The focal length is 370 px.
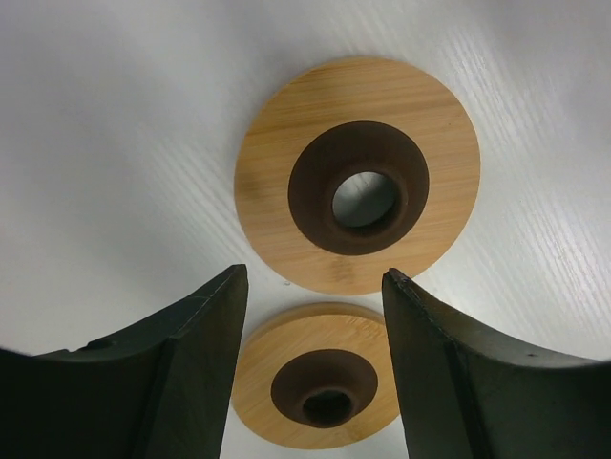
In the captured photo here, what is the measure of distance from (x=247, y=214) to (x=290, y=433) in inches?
6.47

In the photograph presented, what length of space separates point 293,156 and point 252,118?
1.03 inches

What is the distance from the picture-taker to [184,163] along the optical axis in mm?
177

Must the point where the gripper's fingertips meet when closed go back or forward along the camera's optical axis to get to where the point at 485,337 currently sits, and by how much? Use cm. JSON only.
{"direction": "back", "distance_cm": 6.8}

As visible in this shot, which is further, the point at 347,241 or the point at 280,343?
the point at 280,343

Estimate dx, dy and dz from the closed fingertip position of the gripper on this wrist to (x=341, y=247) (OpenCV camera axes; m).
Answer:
(0.015, -0.011, 0.040)

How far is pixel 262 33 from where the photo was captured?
155 millimetres

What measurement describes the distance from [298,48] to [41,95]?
0.112m

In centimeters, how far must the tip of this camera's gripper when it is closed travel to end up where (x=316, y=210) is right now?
3.8

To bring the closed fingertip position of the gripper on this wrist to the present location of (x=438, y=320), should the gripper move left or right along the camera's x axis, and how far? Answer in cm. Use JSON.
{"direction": "right", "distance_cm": 3.0}

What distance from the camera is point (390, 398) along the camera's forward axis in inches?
9.70

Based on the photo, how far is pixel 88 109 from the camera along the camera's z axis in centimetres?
16.3

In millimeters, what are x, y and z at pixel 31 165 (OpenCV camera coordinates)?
(-130, -30, 172)

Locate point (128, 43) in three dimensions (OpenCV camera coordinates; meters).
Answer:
(-0.075, -0.077, 0.153)

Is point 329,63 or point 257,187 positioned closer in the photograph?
point 329,63

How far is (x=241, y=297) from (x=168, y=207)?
74 millimetres

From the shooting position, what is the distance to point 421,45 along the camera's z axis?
0.163 meters

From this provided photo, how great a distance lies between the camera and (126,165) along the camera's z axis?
17.5 centimetres

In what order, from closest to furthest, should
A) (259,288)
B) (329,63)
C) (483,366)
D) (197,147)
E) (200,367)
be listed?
(483,366), (200,367), (329,63), (197,147), (259,288)

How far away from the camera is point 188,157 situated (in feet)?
0.576

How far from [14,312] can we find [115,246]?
0.075 m

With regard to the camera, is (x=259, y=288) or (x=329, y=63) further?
(x=259, y=288)

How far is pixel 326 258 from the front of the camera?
19.5 centimetres

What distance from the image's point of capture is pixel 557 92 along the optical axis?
176 millimetres

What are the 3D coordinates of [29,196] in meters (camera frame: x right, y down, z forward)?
(-0.136, -0.016, 0.178)

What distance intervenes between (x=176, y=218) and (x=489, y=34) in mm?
169

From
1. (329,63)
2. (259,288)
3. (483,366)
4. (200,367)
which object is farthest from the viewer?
(259,288)
